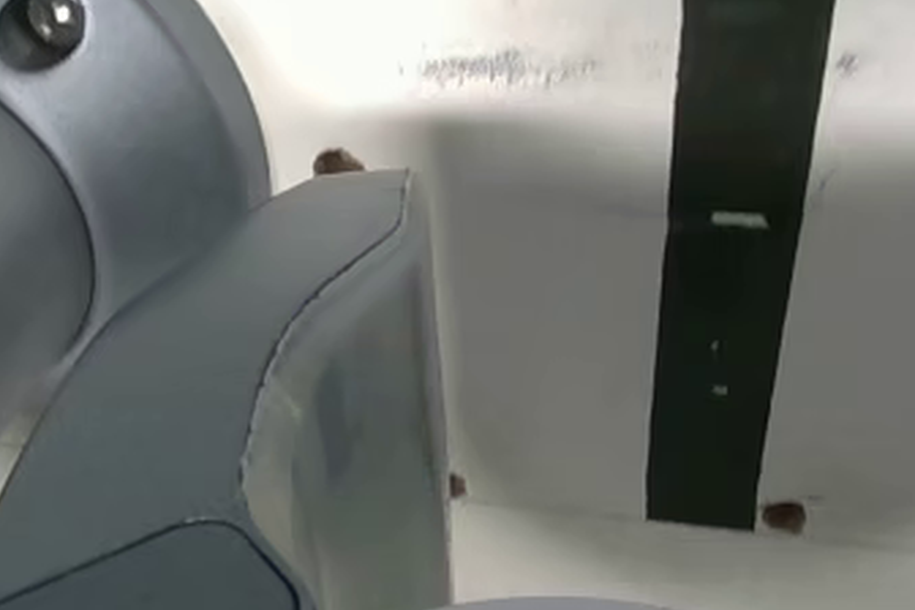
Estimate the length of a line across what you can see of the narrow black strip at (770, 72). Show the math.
Actual span ≈ 2.0 cm
Edges: (679, 59), (824, 81)
Span in pixels = √((824 - 679)² + (81 - 59)²) = 147 px
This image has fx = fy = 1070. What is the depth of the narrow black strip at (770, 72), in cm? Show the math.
Distance from the camera = focal length × actual span / span in pixels = 1070 × 2.0 / 147 = 14.6 cm
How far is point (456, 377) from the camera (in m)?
0.191
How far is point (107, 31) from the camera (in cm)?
15.0
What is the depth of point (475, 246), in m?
0.174
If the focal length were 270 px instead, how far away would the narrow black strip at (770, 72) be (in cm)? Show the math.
Distance from the camera = focal length × actual span / span in pixels = 270 × 2.0 / 147 = 3.7 cm
